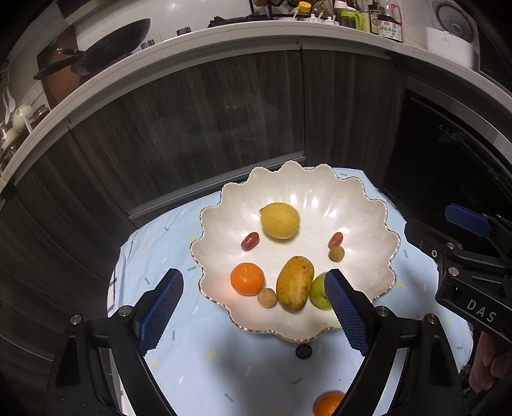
Q1. What's the minimum gripper opening that fits around the yellow lemon?
A1. roughly 6 cm

Q2. Could you tell me the width of the orange tangerine seen at (248, 277)?
A2. roughly 4 cm

Q3. I need to know which of the yellow lemon and the orange tangerine seen at (248, 277) is farther from the camera.
A3. the yellow lemon

